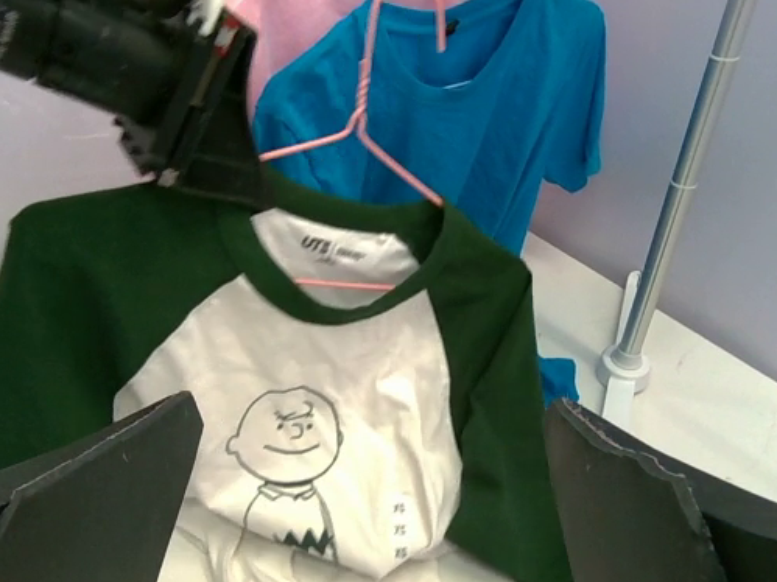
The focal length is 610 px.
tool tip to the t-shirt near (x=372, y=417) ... 38.9 centimetres
